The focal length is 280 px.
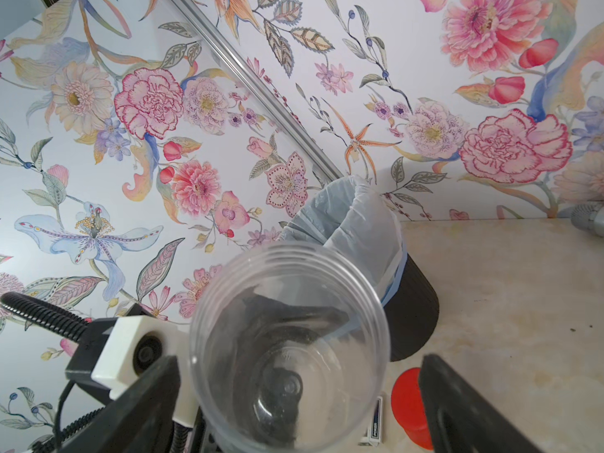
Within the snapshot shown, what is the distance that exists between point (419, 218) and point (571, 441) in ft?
1.614

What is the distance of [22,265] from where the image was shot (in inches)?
22.11

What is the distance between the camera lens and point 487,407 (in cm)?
7.1

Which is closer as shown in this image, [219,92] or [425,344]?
[425,344]

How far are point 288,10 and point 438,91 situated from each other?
31.2 centimetres

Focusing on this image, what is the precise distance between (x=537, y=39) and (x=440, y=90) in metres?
0.132

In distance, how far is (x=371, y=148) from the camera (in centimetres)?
65.9

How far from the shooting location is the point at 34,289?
0.571 meters

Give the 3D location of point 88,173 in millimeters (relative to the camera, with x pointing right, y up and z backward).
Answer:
(-474, 111, -606)

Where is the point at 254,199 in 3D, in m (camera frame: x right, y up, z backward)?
(-0.132, 0.070, -0.763)

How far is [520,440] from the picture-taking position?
0.062 metres

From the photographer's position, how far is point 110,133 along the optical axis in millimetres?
622

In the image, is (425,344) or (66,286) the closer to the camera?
(425,344)

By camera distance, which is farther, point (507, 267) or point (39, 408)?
point (39, 408)

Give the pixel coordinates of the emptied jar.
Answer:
[289, 344]

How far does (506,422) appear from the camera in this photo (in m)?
0.067

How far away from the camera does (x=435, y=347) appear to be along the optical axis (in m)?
0.491

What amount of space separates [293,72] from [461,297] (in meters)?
0.565
